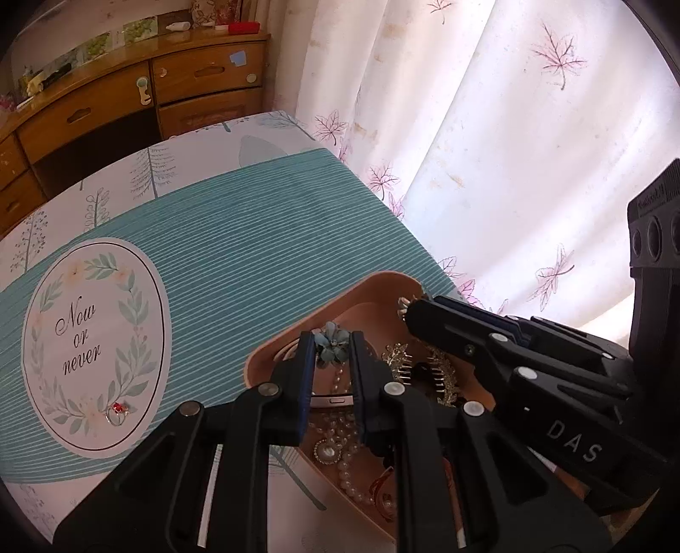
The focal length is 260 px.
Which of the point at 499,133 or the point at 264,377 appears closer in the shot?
the point at 264,377

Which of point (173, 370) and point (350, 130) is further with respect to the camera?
point (350, 130)

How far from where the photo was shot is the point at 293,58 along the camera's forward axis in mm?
474

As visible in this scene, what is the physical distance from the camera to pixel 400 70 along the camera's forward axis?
0.299 m

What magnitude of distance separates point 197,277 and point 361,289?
13.3 centimetres

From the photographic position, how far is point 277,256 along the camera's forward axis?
22.1cm

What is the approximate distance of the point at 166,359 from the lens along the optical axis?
155 mm

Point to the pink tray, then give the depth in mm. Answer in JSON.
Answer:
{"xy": [271, 353], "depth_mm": 139}

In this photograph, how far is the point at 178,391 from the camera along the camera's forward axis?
5.75 inches

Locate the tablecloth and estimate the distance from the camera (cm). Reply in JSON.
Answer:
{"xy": [263, 238], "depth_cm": 22.7}

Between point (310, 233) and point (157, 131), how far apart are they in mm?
746

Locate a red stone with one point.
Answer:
(118,409)

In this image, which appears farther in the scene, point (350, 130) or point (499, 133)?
point (350, 130)

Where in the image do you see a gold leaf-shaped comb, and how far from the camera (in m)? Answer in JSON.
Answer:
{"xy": [441, 374], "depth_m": 0.167}

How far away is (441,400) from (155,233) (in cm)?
28.1

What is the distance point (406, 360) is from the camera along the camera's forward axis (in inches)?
6.60

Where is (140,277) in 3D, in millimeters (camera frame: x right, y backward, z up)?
(-168, -182, -9)

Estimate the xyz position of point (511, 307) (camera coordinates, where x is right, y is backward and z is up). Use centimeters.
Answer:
(25.3, -30.5, -5.8)

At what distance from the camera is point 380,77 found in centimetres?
32.0

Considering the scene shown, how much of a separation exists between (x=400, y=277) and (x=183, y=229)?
19.7cm

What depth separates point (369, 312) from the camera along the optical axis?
0.665 feet
